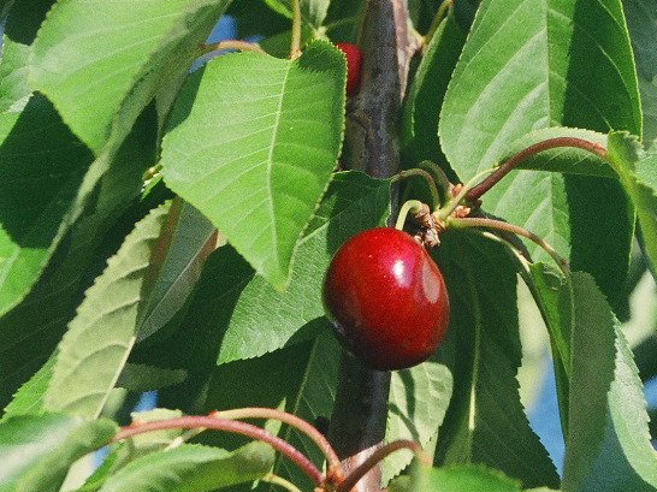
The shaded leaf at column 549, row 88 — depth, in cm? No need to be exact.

36 cm

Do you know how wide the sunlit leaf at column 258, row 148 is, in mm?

33 mm

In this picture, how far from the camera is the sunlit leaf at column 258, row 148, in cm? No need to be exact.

30 cm

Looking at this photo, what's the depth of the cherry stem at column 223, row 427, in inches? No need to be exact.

12 in

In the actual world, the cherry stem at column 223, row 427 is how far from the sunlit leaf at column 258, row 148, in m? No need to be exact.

0.05 m

